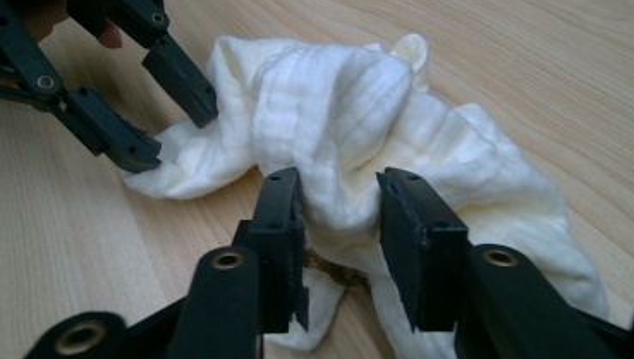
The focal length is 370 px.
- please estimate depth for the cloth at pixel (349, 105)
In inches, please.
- ~4.4 in
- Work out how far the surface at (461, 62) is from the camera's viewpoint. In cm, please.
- ~20.0 cm
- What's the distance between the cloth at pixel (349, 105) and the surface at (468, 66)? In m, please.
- ~0.119 m
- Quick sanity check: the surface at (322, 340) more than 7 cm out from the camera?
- yes
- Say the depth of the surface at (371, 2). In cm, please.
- ~23.7 cm
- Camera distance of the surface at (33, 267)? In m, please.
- ~0.158 m
